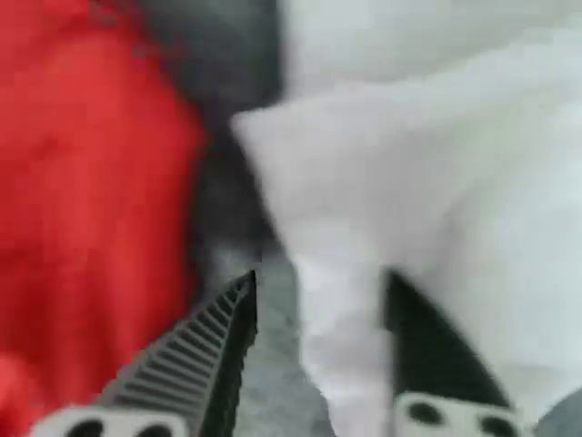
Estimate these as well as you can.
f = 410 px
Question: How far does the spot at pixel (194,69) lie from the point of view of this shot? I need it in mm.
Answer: ~113 millimeters

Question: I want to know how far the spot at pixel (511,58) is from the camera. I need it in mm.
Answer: ~105 millimeters

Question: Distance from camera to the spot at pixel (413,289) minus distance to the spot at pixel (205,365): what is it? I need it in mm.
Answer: ~29 millimeters

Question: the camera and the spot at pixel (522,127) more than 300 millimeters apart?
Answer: nope

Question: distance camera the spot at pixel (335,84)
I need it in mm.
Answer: ~113 millimeters

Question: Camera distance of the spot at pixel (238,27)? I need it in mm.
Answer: ~107 millimeters

